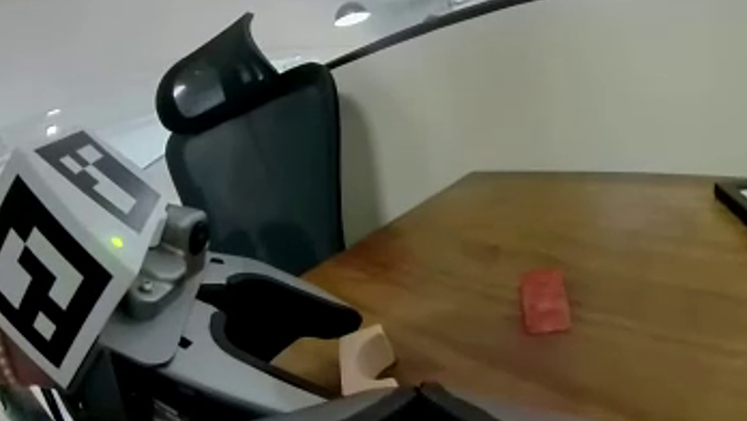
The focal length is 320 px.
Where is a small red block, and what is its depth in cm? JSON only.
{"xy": [544, 288], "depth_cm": 20.9}
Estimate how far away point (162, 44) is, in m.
3.15
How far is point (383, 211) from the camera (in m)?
0.72
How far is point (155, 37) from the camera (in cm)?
304.5
